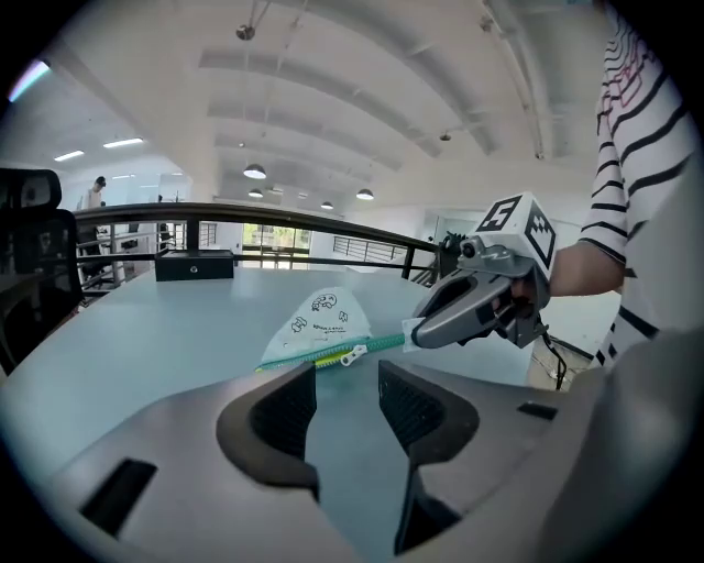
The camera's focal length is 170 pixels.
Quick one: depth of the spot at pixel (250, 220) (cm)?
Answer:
66.7
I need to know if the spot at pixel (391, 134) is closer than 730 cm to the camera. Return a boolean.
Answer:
true
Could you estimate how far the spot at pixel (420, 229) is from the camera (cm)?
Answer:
490.7
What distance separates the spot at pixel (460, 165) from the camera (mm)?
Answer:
3498
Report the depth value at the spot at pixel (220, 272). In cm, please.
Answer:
45.3
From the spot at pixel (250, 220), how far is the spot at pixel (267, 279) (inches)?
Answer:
13.4
